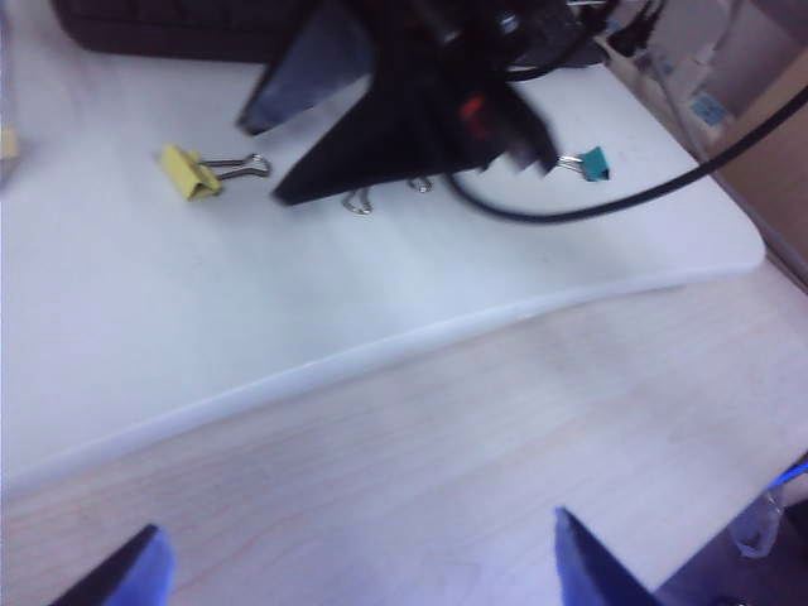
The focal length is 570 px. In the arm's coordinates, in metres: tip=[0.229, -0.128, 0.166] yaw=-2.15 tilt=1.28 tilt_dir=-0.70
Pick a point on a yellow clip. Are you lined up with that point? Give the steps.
Yellow clip: pixel (190, 171)
Going straight down, the gripper lands: below the picture
Gap right in the picture ≈ -0.067 m
Gap up in the picture ≈ 0.178 m
Picture right, in the arm's axes = (cos(yaw), sin(yaw)) = (cos(-2.15), sin(-2.15)) = (-0.547, -0.837)
Picture up, in the arm's axes = (-sin(yaw), cos(yaw)) = (0.837, -0.547)
Move = gap right × picture right + gap up × picture up = -0.067 × (-0.547, -0.837) + 0.178 × (0.837, -0.547) = (0.186, -0.041) m
Goal = tip + move = (0.229, -0.128) + (0.186, -0.041) = (0.415, -0.169) m
Distance to move = √(0.186² + (-0.041)²) = 0.190 m
Lined up (within 0.02 m)? 0.190 ≥ 0.02, so no
